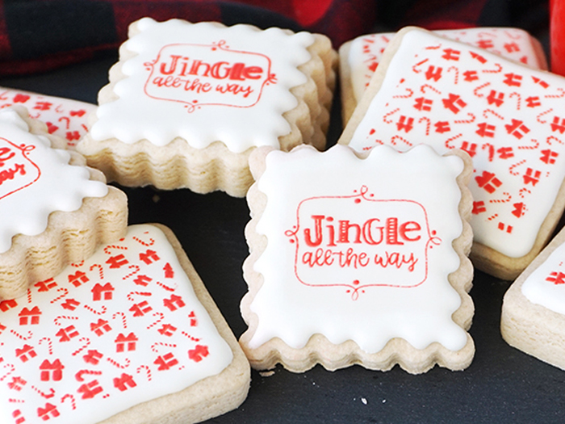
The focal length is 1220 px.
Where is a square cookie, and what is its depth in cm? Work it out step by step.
Pixel: (489, 129)
Edge pixels: (387, 52), (564, 202)
Apparent span = √((564 − 387)² + (202 − 52)²) = 232 px
Real span ≈ 7.5 cm
Depth = focal length × real span / apparent span = 1220 × 7.5 / 232 = 39.4 cm
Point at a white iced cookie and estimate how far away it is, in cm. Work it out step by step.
Pixel: (207, 102)
Edge pixels: (81, 144), (331, 66)
Apparent span = √((331 − 81)² + (144 − 66)²) = 262 px
Real span ≈ 8.4 cm
Depth = focal length × real span / apparent span = 1220 × 8.4 / 262 = 39.1 cm
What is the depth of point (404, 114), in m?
0.395
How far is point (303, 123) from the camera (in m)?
0.396
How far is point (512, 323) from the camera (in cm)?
36.3
